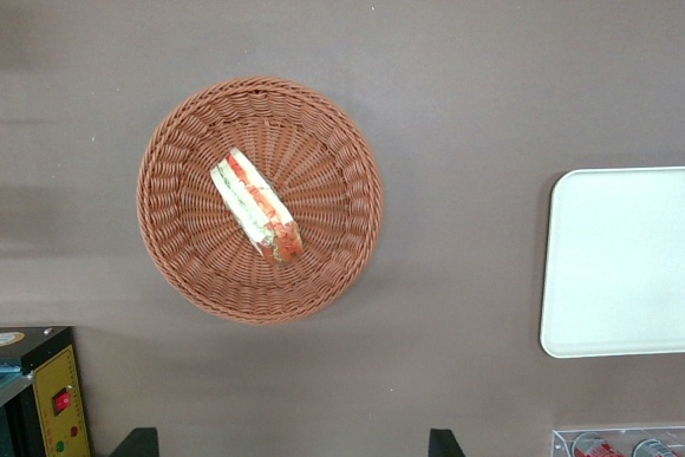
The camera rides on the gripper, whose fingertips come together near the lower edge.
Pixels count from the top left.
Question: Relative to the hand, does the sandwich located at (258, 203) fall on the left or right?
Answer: Left

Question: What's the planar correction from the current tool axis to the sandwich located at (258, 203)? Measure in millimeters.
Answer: Left by 66 mm, then up by 88 mm

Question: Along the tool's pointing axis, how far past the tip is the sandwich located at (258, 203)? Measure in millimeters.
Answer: 358 mm

